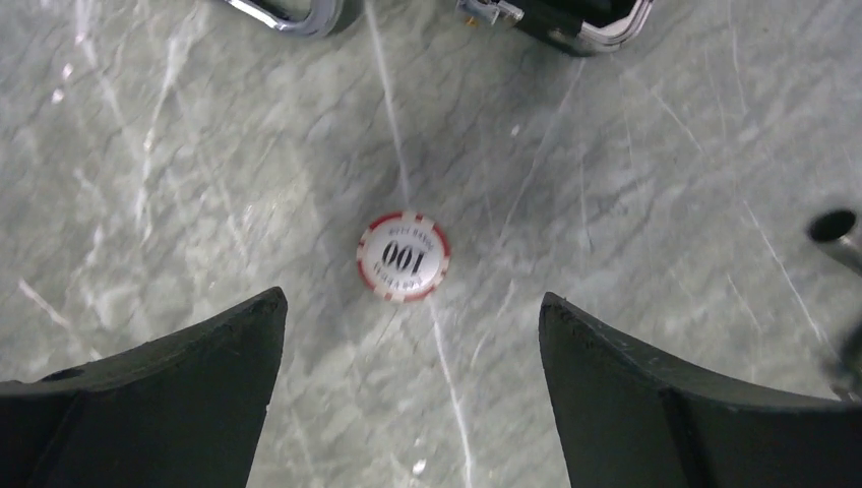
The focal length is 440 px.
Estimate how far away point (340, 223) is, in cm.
18.8
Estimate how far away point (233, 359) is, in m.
0.108
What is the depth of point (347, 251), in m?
0.191
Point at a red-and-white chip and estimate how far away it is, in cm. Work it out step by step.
Location: (403, 251)
Opposite edges: (357, 256), (449, 256)
Size in pixels = 449 − 357 = 92 px
Real size ≈ 4.0 cm
Depth = focal length × real size / size in pixels = 440 × 4.0 / 92 = 19.1 cm
